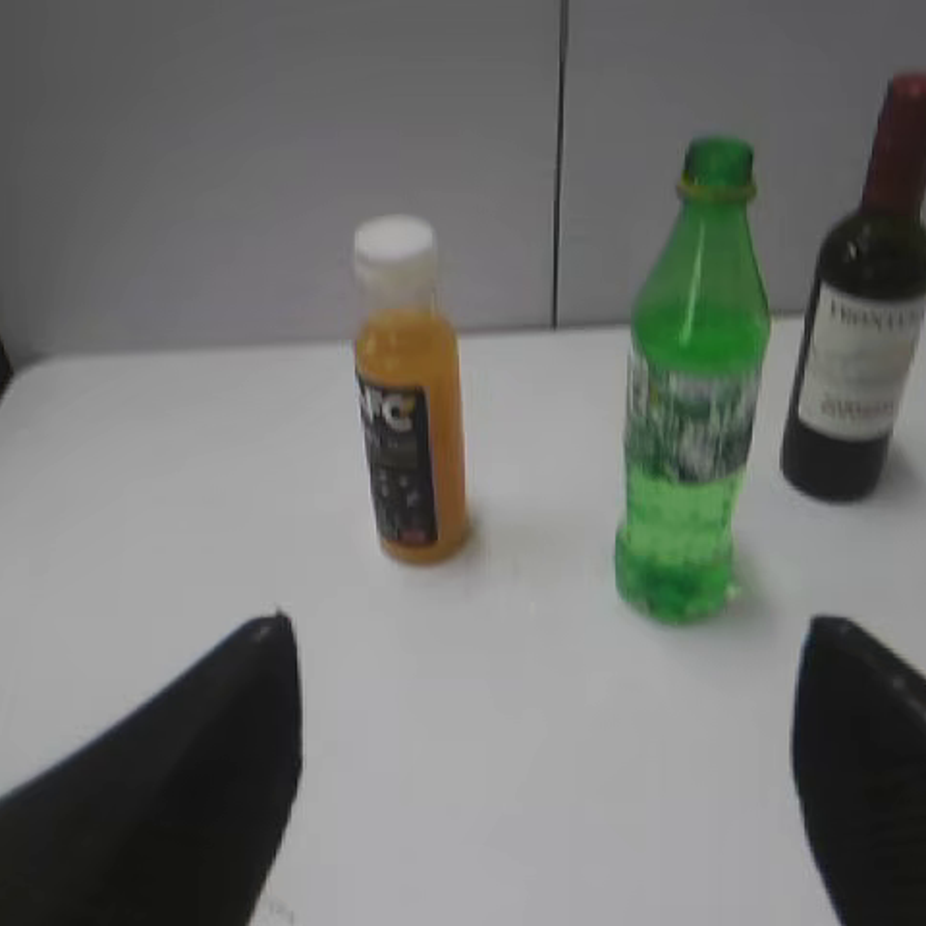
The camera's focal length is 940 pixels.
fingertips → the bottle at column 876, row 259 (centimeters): 43
